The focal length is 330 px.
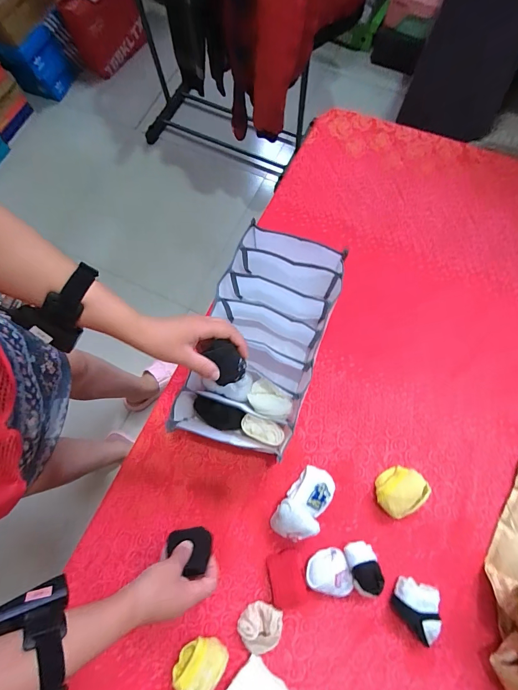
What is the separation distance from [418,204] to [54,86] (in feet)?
5.046

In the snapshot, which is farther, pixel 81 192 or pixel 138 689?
pixel 81 192

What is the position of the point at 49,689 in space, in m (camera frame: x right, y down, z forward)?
(-0.193, 0.317, 0.300)

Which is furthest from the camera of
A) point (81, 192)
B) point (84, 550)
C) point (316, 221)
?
point (81, 192)

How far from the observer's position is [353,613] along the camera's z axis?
1.677ft

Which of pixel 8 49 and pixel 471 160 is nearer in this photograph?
pixel 471 160

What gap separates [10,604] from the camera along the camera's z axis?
1.147 ft

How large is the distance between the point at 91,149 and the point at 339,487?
5.161ft

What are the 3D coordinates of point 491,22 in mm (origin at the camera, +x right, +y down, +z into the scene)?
(511, -710, 719)

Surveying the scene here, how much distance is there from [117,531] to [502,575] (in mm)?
612

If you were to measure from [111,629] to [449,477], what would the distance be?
20.94 inches

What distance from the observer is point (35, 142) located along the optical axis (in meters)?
1.332

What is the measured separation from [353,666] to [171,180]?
1541mm

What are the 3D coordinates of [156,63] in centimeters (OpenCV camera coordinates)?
(-40.1, -110.6, 127.9)

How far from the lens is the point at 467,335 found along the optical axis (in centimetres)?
61.8

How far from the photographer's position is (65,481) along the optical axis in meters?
0.746

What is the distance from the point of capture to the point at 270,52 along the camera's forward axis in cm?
70.1

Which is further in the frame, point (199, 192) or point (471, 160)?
point (199, 192)

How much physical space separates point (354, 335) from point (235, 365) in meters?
0.300

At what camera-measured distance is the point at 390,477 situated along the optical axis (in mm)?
540

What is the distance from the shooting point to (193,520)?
0.544 meters

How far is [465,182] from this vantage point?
0.687 meters

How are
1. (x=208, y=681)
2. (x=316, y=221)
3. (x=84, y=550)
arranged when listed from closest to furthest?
(x=208, y=681) < (x=84, y=550) < (x=316, y=221)
